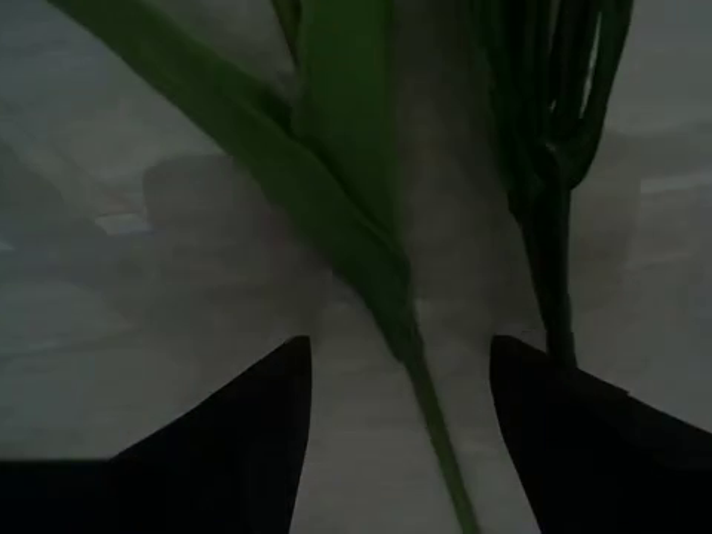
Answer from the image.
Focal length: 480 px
What vertical correction in the tool frame aligns the tool tip with the green stem at (386, 282)?

1.7 centimeters up.

